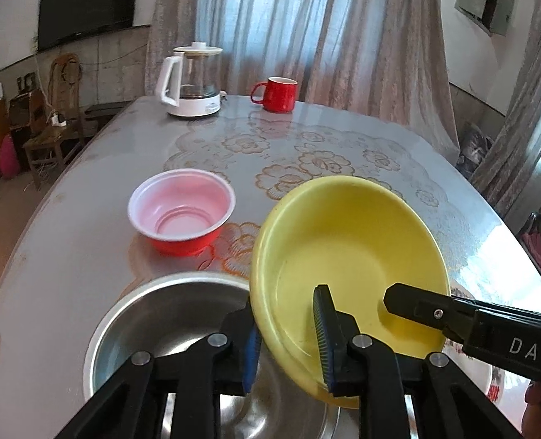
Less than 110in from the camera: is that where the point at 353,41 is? yes
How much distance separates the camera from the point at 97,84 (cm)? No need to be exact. 147cm
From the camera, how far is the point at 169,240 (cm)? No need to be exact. 22cm
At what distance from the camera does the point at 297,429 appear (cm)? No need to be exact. 14cm
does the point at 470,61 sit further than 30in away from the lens yes
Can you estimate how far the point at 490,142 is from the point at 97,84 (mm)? 3571mm
